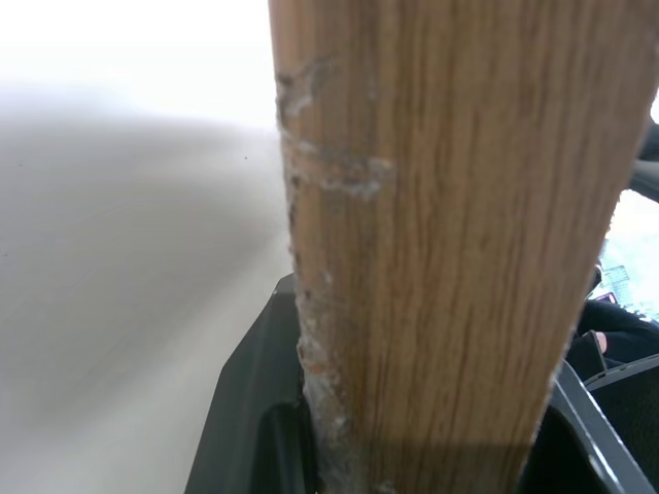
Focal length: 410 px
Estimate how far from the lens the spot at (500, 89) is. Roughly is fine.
5 cm.

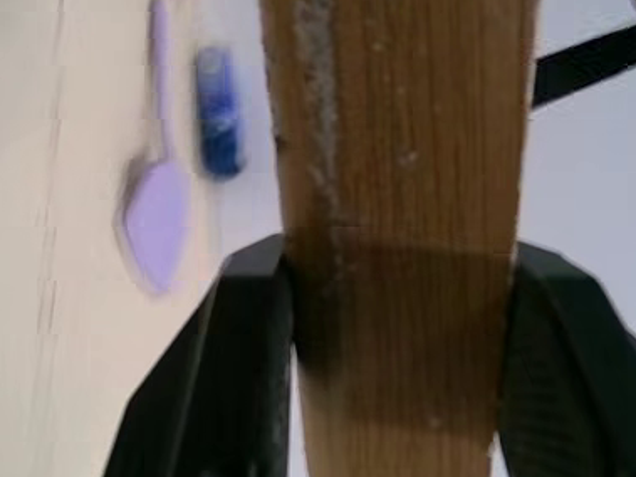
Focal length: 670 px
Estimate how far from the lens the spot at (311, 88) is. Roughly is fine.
7 cm.

